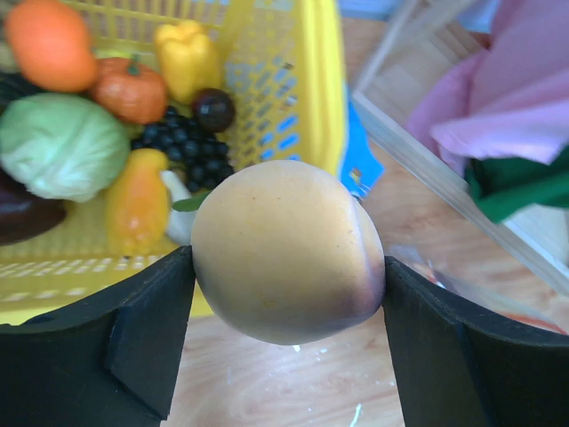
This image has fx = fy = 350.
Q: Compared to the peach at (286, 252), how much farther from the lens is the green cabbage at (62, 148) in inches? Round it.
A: That's about 6 inches.
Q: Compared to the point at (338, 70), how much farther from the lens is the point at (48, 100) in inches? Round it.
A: That's about 2 inches.
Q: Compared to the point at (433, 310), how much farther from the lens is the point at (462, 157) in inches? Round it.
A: That's about 18 inches.
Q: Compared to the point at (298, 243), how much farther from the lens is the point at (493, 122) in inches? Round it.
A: That's about 8 inches.
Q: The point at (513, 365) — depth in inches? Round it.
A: The depth is 2 inches.
